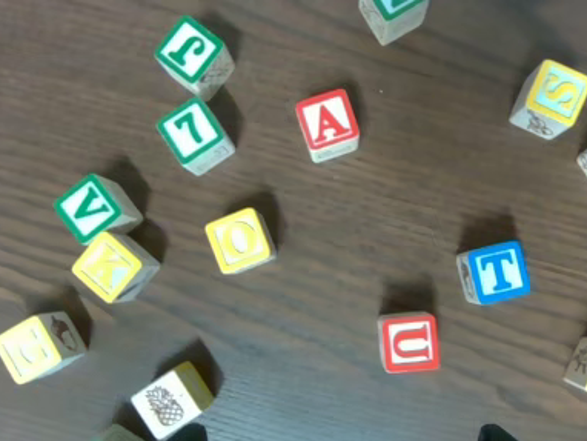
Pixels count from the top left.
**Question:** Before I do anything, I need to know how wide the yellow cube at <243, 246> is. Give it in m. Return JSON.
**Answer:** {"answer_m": 0.032}

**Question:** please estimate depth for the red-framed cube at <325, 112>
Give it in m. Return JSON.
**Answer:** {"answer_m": 0.279}

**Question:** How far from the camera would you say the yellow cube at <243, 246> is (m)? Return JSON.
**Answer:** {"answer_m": 0.280}

